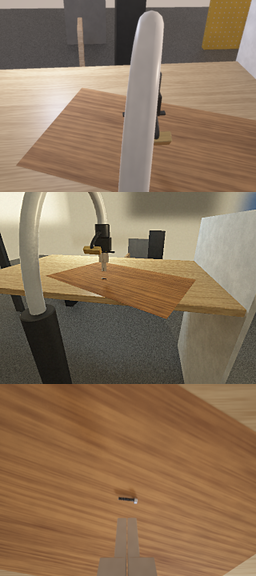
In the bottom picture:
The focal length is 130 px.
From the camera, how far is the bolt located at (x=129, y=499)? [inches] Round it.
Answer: 7 in
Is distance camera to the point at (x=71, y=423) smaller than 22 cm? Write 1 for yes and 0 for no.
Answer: 1
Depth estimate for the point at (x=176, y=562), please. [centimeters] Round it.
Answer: 27 cm
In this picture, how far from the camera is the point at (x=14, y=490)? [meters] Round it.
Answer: 0.17 m
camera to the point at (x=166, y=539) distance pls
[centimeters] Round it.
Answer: 23 cm
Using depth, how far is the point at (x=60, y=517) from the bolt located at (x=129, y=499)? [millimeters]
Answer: 113 mm
